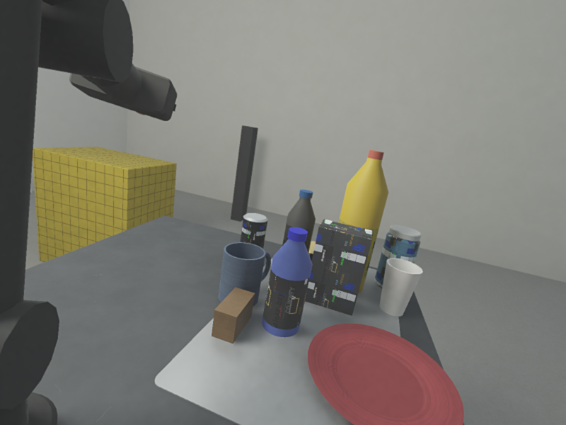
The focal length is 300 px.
Prompt: Tell me the distance from the camera to the box near [338, 265]. Give it in mm. Roughly is fine. Write numbers in words.
Response: Five hundred sixty-five millimetres

Prompt: How far back from the lens is the block near [233, 315]? Give it in mm. Roughly is fine. Write numbers in words.
Response: Four hundred forty-five millimetres

Prompt: i need the depth for the bottle near [287, 286]
Give it in mm. Roughly is fine. Write numbers in words.
Response: Four hundred sixty-two millimetres

Prompt: Work out how far the plate near [381, 378] is from the camera's viewpoint. Give it in mm. Roughly is fine. Write numbers in words.
Response: Four hundred thirty-two millimetres

Prompt: What is the direct line distance between the plate near [381, 378] and the bottle near [287, 286]? Give it in mm. Roughly is fine. Write numbers in words.
Response: One hundred eighty-eight millimetres

Prompt: How far away does point [296, 319] sit from the point where this was shot? Give it in mm. Roughly is fine. Write numbers in words.
Response: Four hundred eighty-six millimetres

Prompt: How far off is point [289, 341] from whoever took this picture? Give it in mm. Roughly is fine. Write numbers in words.
Response: Four hundred eighty-two millimetres

Prompt: Is point [289, 241] further away from the camera than point [43, 24]? Yes or no?
Response: Yes

